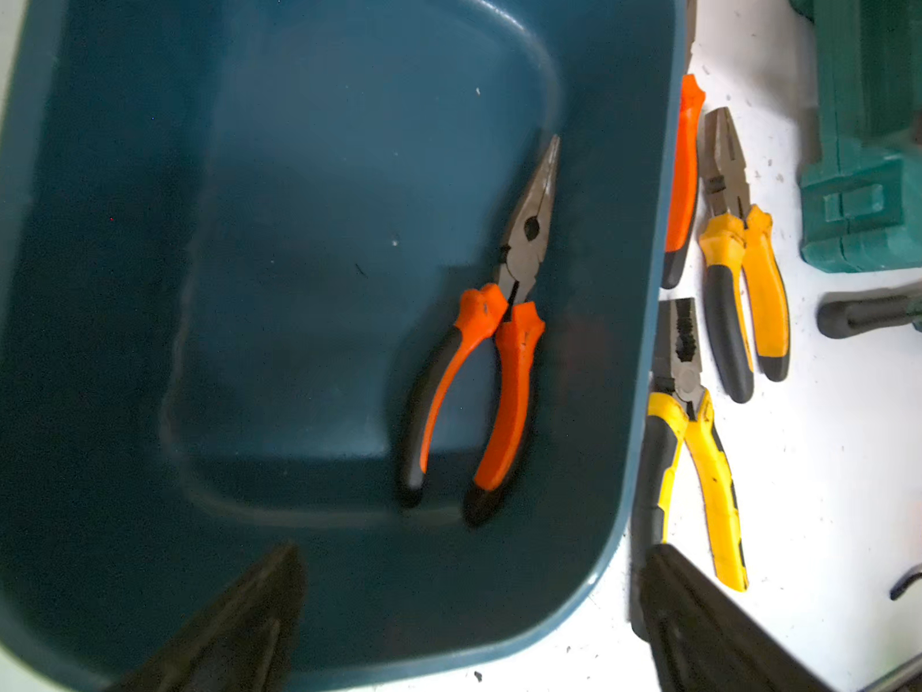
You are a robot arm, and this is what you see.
the yellow-handled pliers at (735, 241) left/right from fingers: 15.0 cm right
the yellow-handled pliers at (735, 241) depth along approach from fingertips: 15.9 cm
